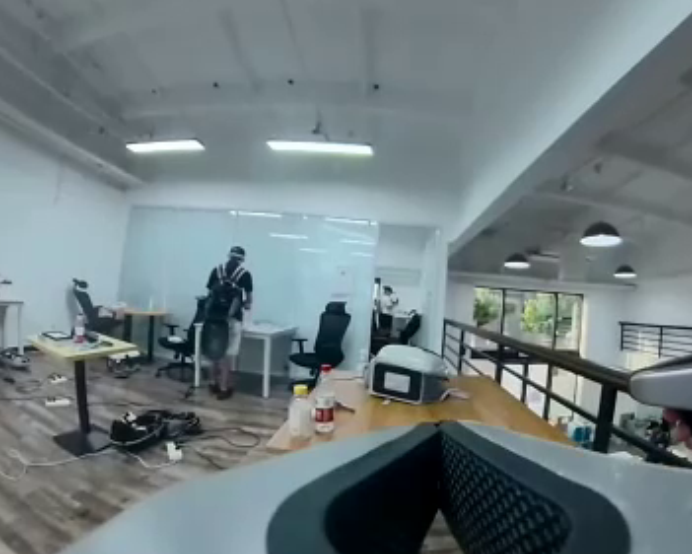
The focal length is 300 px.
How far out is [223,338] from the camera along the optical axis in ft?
11.129

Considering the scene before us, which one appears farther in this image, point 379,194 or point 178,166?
point 178,166

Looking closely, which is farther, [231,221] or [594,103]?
[231,221]

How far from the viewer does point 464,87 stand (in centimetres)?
301.9

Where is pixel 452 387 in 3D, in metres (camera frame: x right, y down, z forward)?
(0.554, 0.613, 1.500)

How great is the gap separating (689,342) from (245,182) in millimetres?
9538

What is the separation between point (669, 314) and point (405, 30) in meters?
7.931

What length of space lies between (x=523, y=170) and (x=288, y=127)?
3664 millimetres

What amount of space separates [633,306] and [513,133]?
745.7cm

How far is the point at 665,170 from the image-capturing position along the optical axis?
258.3 cm

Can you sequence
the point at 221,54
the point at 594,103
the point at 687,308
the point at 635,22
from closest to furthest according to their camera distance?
1. the point at 635,22
2. the point at 594,103
3. the point at 221,54
4. the point at 687,308

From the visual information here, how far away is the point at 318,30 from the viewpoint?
2645 mm

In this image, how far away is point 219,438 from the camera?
2378mm

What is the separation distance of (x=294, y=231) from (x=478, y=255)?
163.36 inches

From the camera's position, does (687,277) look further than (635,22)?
Yes

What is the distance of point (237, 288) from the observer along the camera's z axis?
3.430 meters

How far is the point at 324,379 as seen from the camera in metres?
1.030

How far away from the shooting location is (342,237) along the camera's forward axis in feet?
14.971

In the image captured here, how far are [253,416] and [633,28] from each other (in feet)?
12.662

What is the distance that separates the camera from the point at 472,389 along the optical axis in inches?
57.32

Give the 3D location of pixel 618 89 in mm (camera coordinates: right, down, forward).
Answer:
(1068, -813, 772)

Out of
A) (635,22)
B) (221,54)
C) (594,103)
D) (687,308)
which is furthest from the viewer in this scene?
(687,308)

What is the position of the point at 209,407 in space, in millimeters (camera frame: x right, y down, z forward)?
(-1467, 1328, 3050)
